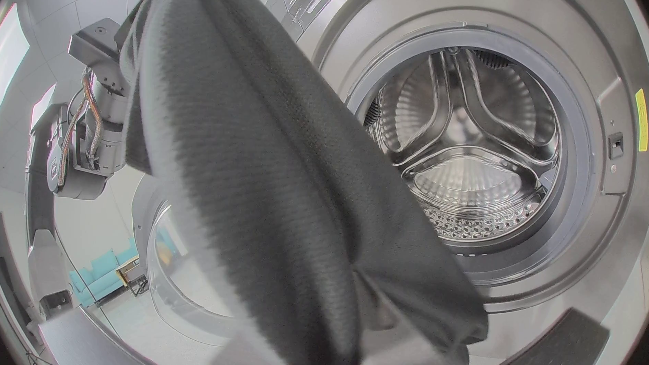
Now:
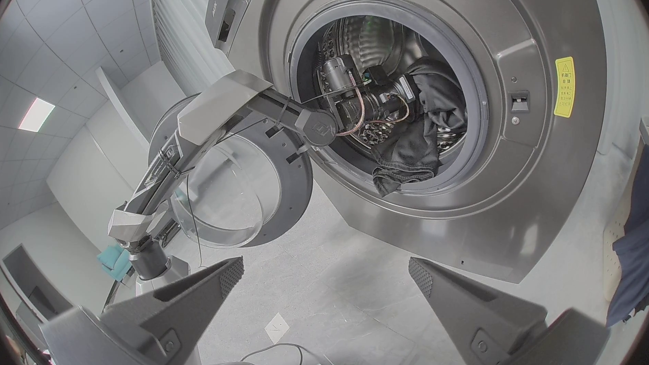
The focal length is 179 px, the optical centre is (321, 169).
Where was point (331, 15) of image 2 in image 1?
[424, 45]
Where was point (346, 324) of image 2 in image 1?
out of view
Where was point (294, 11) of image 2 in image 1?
[364, 42]
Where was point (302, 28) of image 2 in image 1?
[376, 62]
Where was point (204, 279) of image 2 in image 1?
on the gripper
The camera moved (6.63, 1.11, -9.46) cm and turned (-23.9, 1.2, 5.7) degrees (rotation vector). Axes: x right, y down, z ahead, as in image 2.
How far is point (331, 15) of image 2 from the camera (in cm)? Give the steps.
Match in image 1: (424, 45)
Lens distortion: too large to triangulate
Depth ~ 16.6 cm
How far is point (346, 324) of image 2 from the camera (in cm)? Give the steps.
Match in image 1: out of view, so can't triangulate
Depth ~ 41.6 cm
